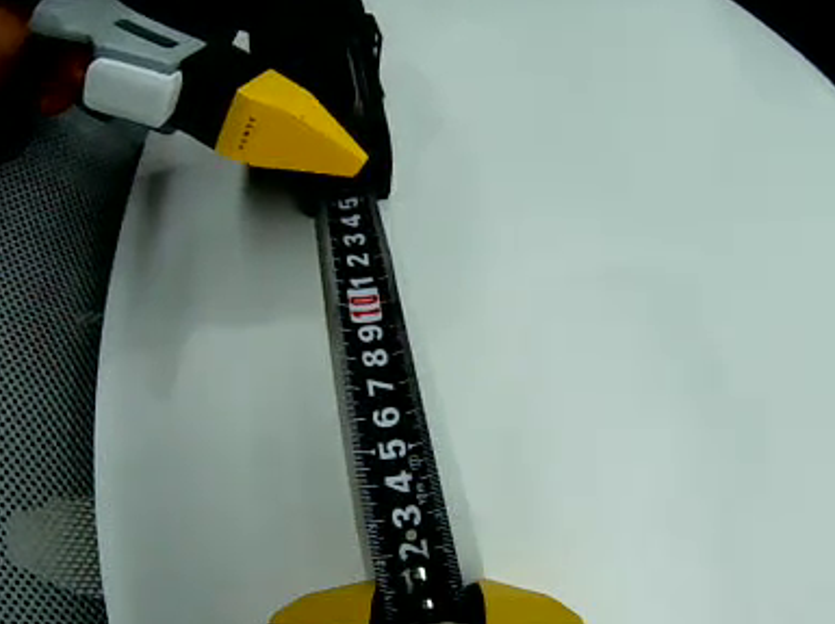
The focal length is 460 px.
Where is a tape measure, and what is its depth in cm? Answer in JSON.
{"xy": [391, 460], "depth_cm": 12.1}
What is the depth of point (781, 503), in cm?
12.5
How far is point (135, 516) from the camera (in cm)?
13.8
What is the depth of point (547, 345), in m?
0.15
